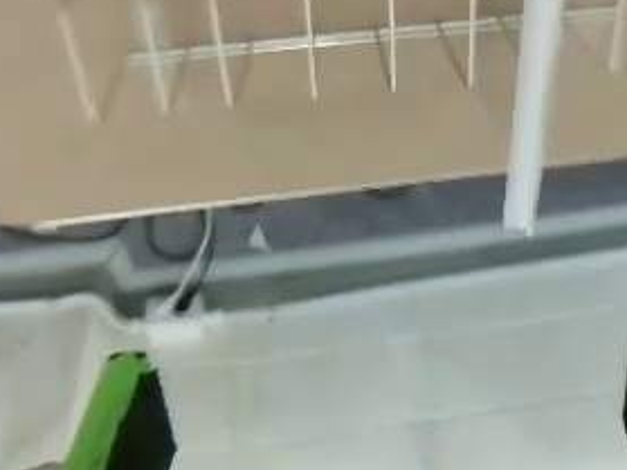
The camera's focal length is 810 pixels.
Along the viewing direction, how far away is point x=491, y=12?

I'd say 46.7 cm.

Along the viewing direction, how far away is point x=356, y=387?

I'd say 163.0 cm.

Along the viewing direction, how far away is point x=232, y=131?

I'd say 51.9 cm.

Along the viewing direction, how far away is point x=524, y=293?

I'd say 173.5 cm.

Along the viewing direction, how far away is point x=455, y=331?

I'd say 169.3 cm.

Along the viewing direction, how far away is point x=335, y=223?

I'd say 178.4 cm.

